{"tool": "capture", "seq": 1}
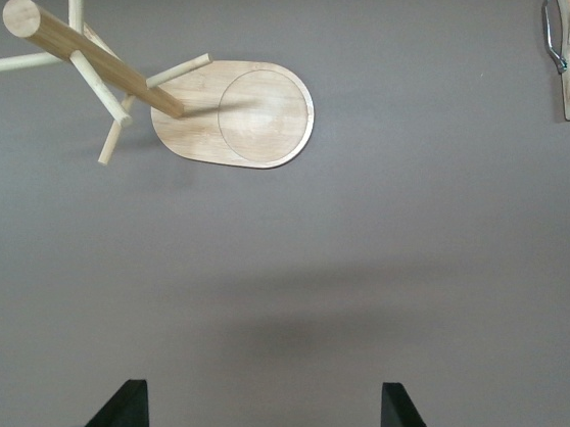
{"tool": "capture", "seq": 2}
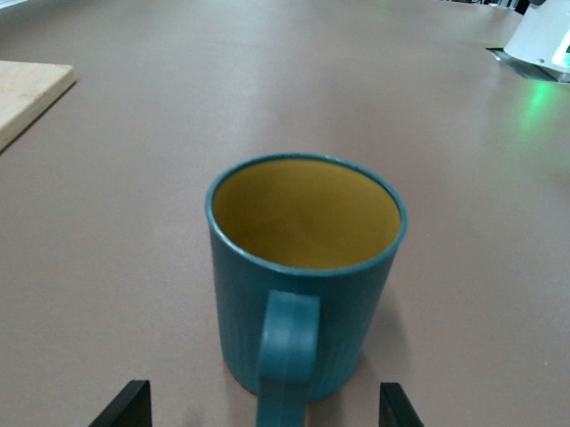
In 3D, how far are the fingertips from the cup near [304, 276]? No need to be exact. 0.06 m
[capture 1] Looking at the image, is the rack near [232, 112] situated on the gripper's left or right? Left
